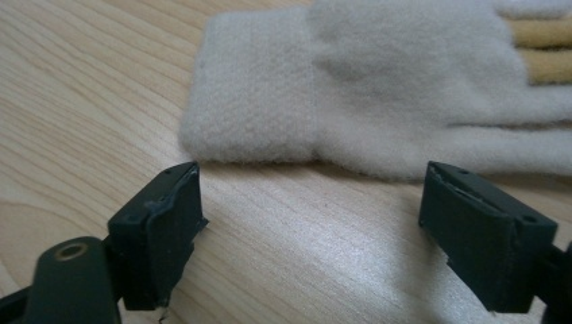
**Question:** Find the depth of the point at (69, 236). I need it in cm.
**Answer:** Approx. 10.5 centimeters

**Question:** Is the point at (45, 169) or is the point at (266, 286) the farther one from the camera?
**Answer:** The point at (45, 169)

**Question:** How far does the camera sit from the point at (355, 168) in cm?
**Answer:** Approx. 11.3 centimeters

